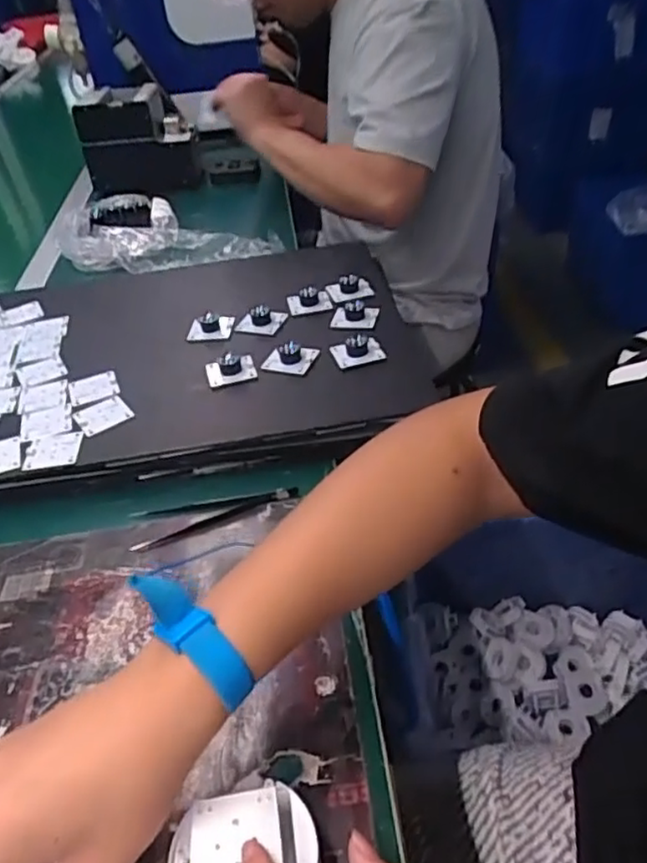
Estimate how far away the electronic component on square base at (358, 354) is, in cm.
62.8
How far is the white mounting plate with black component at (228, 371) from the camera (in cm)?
62.0
